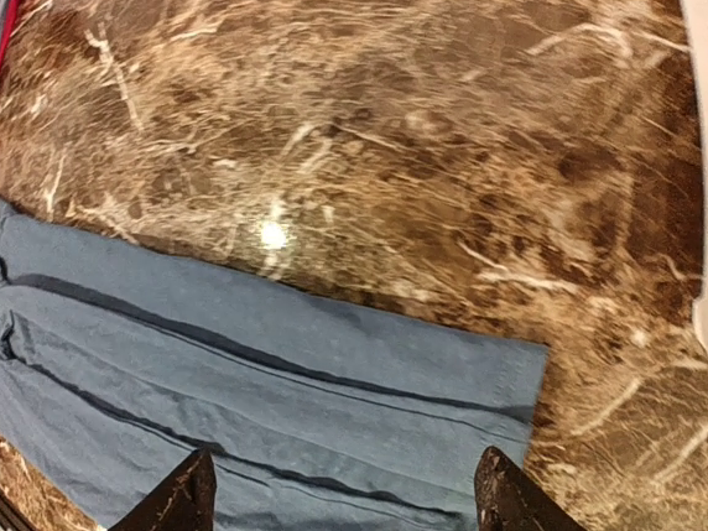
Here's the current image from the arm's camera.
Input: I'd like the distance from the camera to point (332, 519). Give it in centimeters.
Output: approximately 20.9 cm
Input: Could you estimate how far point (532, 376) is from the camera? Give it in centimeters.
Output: approximately 17.9 cm
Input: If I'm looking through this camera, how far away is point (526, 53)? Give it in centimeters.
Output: approximately 18.7 cm
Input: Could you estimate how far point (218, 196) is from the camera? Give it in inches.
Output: approximately 9.5 in
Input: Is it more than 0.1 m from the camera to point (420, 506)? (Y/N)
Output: Y
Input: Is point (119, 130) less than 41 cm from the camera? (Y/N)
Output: Y
